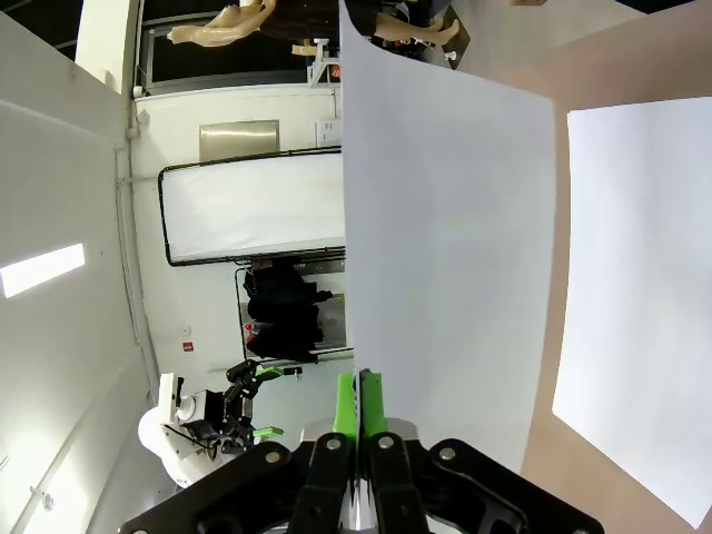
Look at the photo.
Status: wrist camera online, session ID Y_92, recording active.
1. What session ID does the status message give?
The session ID is Y_92.
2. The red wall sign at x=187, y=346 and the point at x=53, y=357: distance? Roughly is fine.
It's about 209cm.
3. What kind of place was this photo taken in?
It looks like an indoor workspace or lab with white walls.
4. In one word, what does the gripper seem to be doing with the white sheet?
Holding
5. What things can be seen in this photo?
White sheets, black gripper with green tips, another robot arm, whiteboard, dark clothes, mannequin-like limbs
